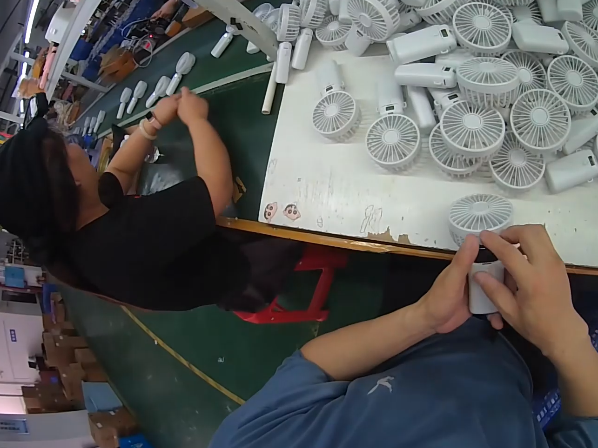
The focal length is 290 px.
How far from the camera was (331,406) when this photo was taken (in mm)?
253

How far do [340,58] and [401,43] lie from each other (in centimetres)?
20.6

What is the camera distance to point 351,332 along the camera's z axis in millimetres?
374

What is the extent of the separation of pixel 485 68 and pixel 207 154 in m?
0.59

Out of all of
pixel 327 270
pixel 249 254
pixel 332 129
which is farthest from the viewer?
pixel 327 270

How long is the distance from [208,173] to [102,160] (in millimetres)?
1169

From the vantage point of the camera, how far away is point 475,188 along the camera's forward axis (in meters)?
0.36

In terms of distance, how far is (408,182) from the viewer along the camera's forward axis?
0.42 meters

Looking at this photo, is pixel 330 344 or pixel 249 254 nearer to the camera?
pixel 330 344

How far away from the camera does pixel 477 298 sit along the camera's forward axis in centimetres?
27.4

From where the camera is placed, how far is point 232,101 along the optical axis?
73.3 cm

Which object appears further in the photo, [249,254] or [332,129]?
[249,254]

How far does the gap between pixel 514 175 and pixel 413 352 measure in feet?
0.99

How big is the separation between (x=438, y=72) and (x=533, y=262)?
0.28m

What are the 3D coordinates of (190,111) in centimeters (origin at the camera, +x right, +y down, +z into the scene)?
(-29.0, -29.5, 68.1)

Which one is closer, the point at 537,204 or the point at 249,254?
the point at 537,204

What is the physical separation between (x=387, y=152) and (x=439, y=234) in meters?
0.15

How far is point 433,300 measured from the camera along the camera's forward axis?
284mm

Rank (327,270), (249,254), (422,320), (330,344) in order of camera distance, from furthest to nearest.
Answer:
(327,270) > (249,254) > (330,344) > (422,320)

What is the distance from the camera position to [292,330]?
1.39m

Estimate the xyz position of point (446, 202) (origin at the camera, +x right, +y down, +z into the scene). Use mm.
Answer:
(217, -30, 385)

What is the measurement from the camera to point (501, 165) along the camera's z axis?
31.0 cm

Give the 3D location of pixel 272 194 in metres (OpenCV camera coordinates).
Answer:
(-0.053, -0.058, 0.571)
